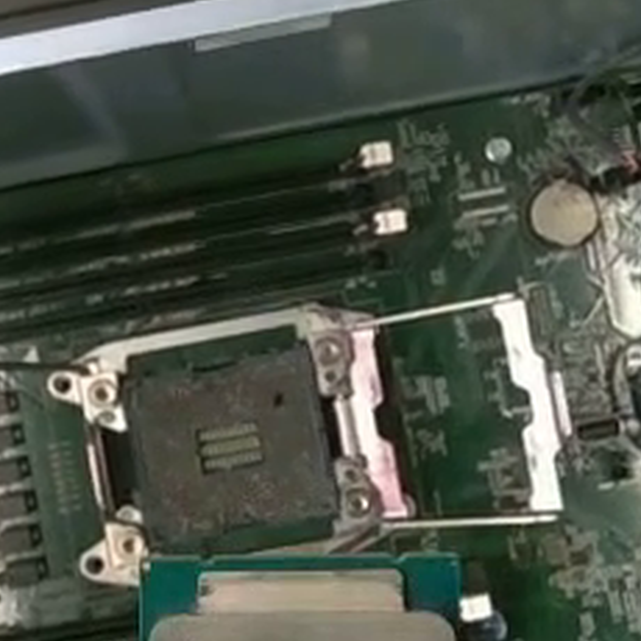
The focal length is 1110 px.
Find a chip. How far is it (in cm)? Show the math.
Pixel: (229, 438)
Opposite edges: (134, 473), (326, 438)
Span in the image = √((326 − 134)² + (473 − 438)²) = 195 px
Actual span ≈ 5.9 cm
Depth = focal length × actual span / span in the image = 1110 × 5.9 / 195 = 33.6 cm
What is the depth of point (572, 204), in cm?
33.7
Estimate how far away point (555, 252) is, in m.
0.341
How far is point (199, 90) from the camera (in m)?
0.282
